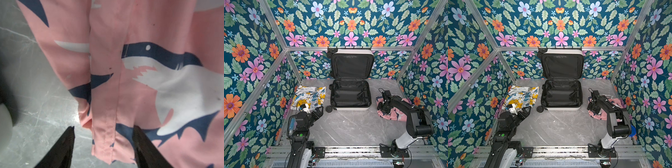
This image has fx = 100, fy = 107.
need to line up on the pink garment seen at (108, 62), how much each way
0.6 centimeters right, 5.8 centimeters up

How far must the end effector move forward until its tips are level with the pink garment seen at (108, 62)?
1.3 centimeters

